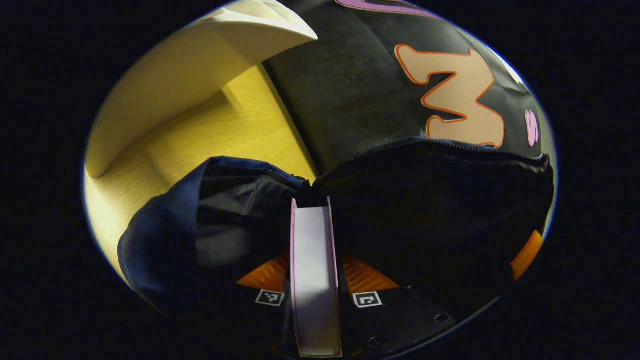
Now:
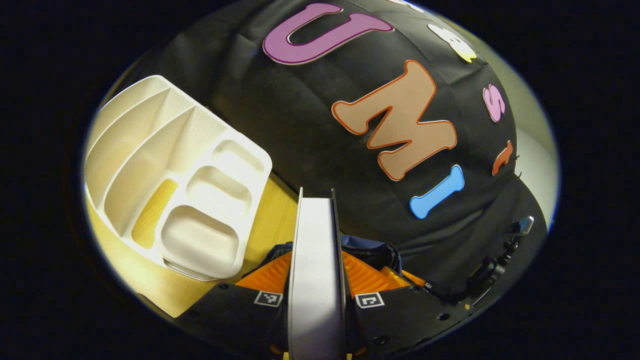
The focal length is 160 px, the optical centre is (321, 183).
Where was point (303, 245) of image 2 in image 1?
moved
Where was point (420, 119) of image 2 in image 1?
[478, 99]
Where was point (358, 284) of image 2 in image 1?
on the gripper
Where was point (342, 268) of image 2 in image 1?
on the gripper
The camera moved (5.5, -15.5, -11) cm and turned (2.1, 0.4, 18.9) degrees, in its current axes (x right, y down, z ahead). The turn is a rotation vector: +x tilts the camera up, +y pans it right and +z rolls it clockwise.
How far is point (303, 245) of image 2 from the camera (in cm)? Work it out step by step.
Same point in image 1: it moved, so can't triangulate
Estimated depth ~ 11.9 cm
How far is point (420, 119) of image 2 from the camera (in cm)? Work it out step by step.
Same point in image 1: (478, 99)
Lens distortion: too large to triangulate
Estimated depth ~ 31.5 cm
